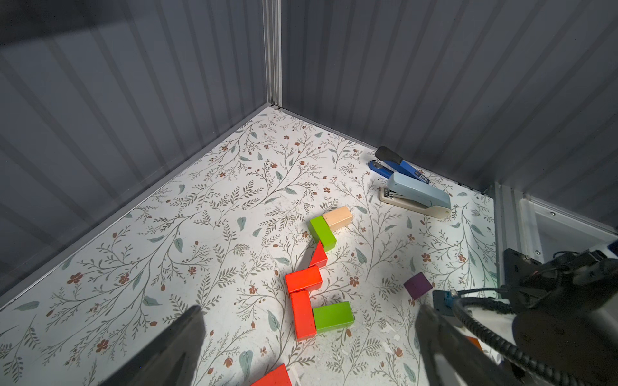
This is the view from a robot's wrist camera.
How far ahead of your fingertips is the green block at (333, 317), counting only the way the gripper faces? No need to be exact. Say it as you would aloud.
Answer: one hundred fifty-three millimetres
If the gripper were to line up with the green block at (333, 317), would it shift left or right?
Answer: right
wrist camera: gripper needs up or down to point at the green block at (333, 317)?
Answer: down
